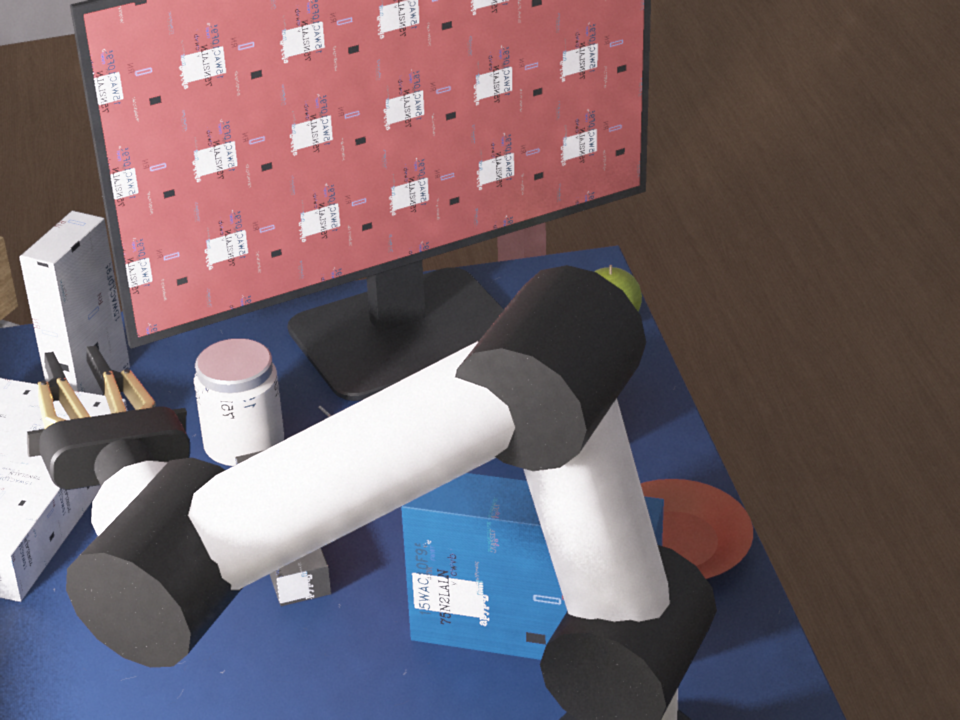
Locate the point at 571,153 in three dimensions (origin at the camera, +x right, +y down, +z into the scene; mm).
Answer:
(97, -219, 1992)

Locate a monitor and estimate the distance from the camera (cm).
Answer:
[350, 157], 186.1 cm

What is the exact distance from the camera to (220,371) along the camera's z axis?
1.80m

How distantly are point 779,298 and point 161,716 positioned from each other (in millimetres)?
1985

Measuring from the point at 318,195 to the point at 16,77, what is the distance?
2.46m

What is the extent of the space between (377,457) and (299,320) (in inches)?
30.97

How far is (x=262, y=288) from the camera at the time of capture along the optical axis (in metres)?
1.90

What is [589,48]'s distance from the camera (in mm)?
1929

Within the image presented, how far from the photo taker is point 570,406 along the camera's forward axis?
48.75 inches

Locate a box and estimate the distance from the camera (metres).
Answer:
(75,298), 1.862 metres

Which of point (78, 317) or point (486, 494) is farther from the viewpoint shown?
point (78, 317)

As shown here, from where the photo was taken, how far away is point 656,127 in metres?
3.86

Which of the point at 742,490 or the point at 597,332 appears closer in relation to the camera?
the point at 597,332

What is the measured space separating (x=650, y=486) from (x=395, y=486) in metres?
0.56

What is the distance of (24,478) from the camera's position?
1755mm

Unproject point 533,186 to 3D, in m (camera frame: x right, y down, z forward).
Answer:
(0.057, -0.184, 1.991)

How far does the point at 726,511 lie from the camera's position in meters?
1.75

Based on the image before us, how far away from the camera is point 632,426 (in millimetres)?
1882

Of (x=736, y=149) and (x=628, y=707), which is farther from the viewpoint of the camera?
(x=736, y=149)
